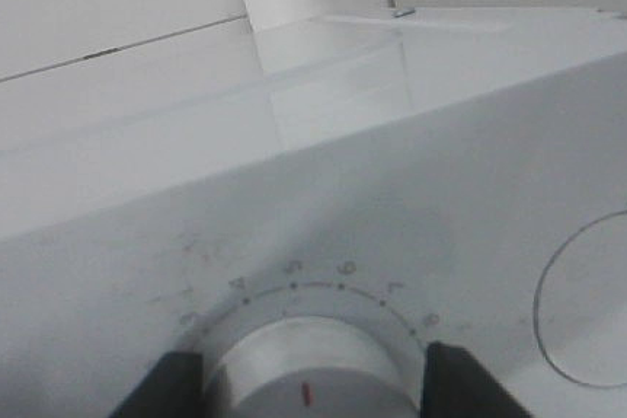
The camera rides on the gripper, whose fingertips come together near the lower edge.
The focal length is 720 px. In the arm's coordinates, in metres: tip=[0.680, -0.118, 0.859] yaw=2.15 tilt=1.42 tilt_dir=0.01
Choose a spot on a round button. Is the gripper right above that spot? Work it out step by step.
Round button: pixel (618, 300)
Where the gripper would land: (310, 404)
Offset right in the picture ≈ -0.003 m
Offset up in the picture ≈ -0.011 m (as if seen from straight overhead; perspective puts the point's pixel above the landing spot)
Picture right, in the arm's axes = (cos(yaw), sin(yaw)) = (cos(2.15), sin(2.15)) = (-0.547, 0.837)
Picture up, in the arm's axes = (-sin(yaw), cos(yaw)) = (-0.837, -0.547)
Move = offset right × picture right + offset up × picture up = -0.003 × (-0.547, 0.837) + (-0.011) × (-0.837, -0.547) = (0.011, 0.004) m
Target = tip + move = (0.680, -0.118) + (0.011, 0.004) = (0.691, -0.114) m
Length of the move = √(0.011² + 0.004²) = 0.012 m
Lined up (within 0.02 m)? 0.012 < 0.02, so yes
